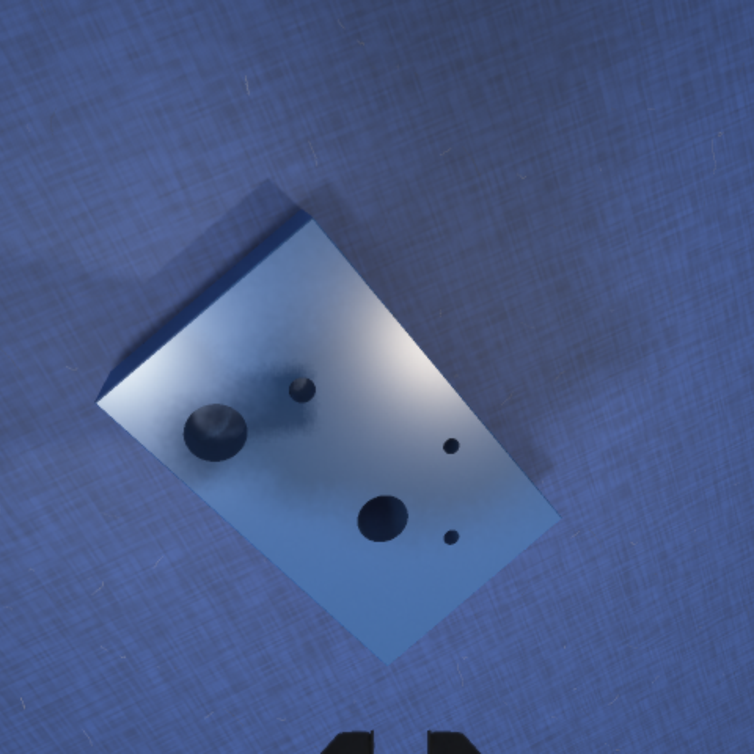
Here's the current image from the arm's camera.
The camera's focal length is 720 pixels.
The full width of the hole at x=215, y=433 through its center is 19 mm.
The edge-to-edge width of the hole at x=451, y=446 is 6 mm.
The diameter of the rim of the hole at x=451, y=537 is 6 mm.
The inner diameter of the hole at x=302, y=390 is 9 mm.
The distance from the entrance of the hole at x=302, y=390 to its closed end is 7 mm.
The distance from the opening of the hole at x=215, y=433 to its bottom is 13 mm.
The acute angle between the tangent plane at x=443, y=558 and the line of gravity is 90 deg.
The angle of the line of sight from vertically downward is 20 deg.
